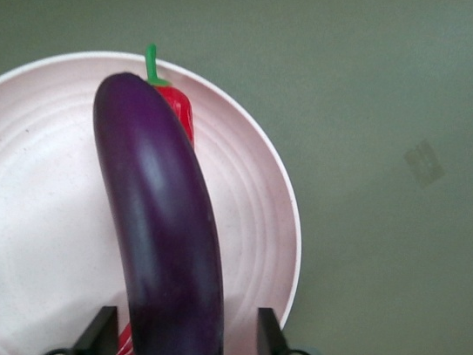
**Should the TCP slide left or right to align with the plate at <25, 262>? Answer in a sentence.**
In this image, the plate at <25, 262> sits on the gripper's left.

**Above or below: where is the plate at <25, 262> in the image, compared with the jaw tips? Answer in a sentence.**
In the image, the plate at <25, 262> is above the jaw tips.

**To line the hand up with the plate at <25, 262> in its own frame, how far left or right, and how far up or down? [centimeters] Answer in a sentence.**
The alignment correction needed for the plate at <25, 262> in the gripper's own frame is 8.9 cm to the left and 2.4 cm up.

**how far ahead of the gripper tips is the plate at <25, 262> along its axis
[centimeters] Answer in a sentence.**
The gripper's remaining advance to be level with the plate at <25, 262> is 2.0 cm.

